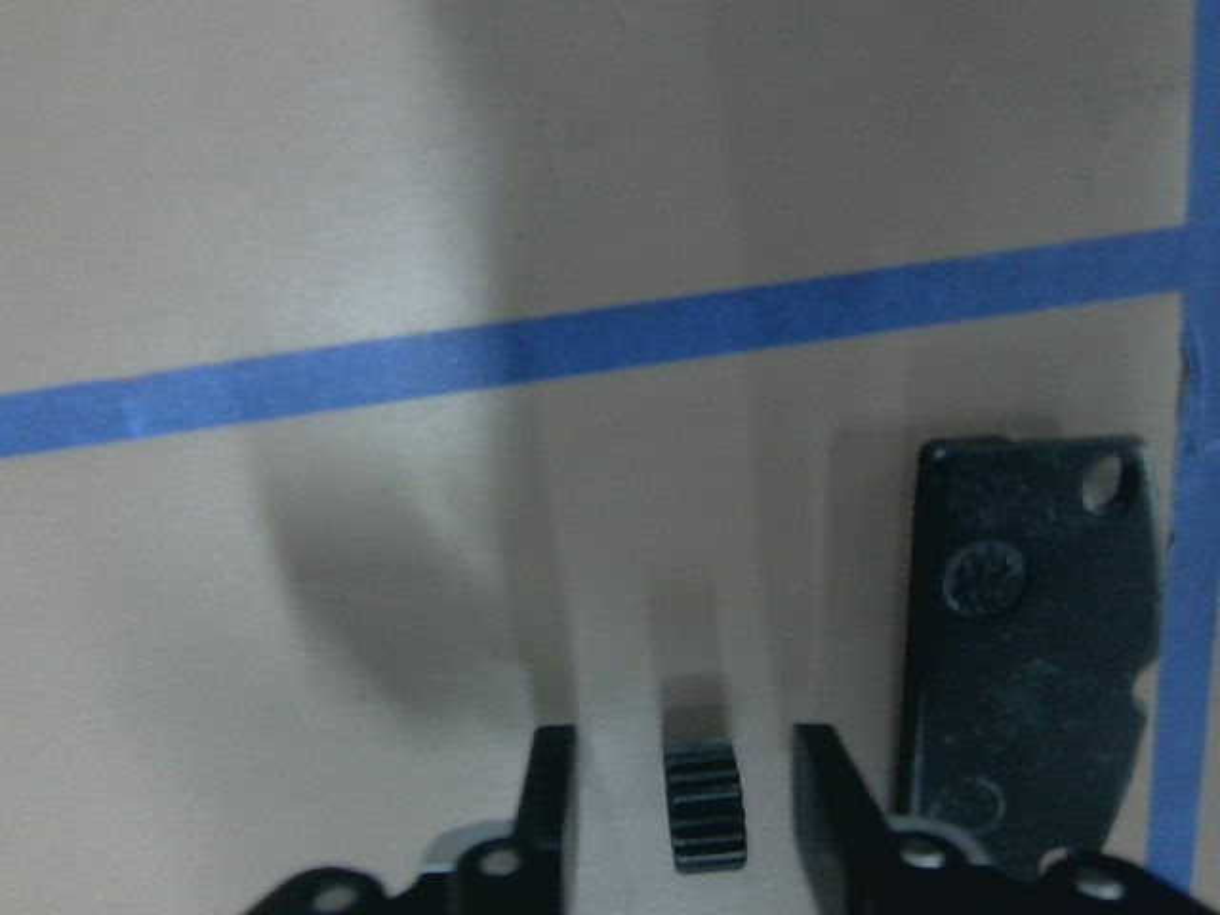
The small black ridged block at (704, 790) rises 1.8 cm from the tabletop.
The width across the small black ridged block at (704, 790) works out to 1.3 cm.
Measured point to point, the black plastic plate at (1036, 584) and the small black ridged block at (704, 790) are 6.5 cm apart.
